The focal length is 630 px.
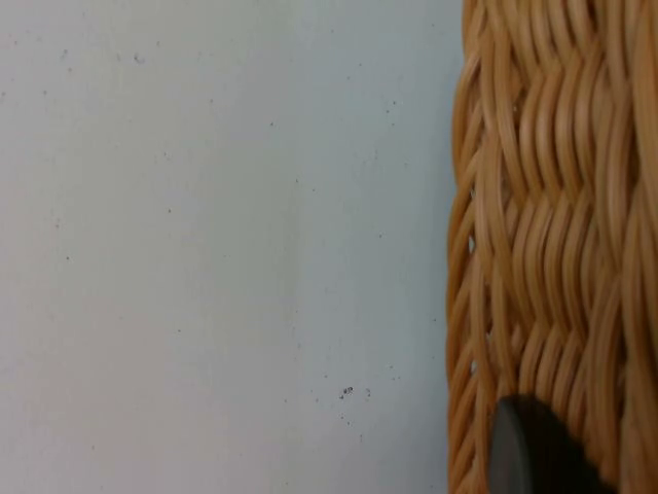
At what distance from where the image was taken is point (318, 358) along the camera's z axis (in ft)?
0.849

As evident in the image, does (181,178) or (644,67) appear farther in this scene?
(181,178)

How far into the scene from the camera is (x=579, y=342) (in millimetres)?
129

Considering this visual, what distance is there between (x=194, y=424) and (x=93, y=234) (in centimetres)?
7.7

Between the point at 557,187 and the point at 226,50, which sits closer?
the point at 557,187

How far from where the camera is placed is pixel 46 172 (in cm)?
19.7

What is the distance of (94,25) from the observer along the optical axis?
0.205m

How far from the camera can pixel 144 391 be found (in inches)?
8.58

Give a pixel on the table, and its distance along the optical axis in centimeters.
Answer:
(206, 248), 23.0 centimeters

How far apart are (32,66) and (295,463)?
173 mm

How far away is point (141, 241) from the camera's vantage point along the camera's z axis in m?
0.216

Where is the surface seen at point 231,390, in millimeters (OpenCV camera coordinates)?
(-38, 50, 238)

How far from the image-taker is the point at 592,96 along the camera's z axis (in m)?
0.127

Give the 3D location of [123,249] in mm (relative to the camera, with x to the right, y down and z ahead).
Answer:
(-70, -3, 212)

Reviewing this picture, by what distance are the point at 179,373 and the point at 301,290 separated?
0.059 m

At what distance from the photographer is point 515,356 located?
144mm

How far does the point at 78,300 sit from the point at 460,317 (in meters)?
0.123

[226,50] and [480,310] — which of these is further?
[226,50]
